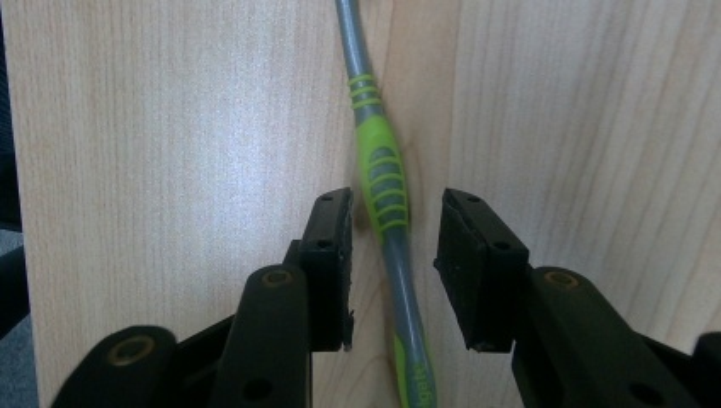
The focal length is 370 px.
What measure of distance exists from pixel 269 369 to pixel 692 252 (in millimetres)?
144

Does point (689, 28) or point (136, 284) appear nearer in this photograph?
point (689, 28)

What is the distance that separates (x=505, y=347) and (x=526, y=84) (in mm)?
78

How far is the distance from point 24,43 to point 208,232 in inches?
3.12

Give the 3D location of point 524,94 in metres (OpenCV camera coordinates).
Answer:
(0.051, -0.034, 0.113)

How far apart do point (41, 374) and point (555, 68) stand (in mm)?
211

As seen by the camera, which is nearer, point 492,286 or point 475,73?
point 492,286

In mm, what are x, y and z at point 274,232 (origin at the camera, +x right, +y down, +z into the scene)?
(-29, 10, 124)

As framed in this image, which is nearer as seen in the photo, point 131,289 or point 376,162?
point 376,162

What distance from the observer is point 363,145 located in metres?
0.11

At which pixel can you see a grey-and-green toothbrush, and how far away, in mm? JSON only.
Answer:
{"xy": [386, 181], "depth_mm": 108}

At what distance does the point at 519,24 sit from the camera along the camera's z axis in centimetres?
10.9

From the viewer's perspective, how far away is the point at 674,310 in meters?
0.13

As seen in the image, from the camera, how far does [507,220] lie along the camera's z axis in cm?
12.2

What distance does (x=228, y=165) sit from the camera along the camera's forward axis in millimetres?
120

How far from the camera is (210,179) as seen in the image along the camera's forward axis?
121 mm

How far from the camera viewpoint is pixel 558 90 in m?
0.11

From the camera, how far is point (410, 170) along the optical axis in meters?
0.12
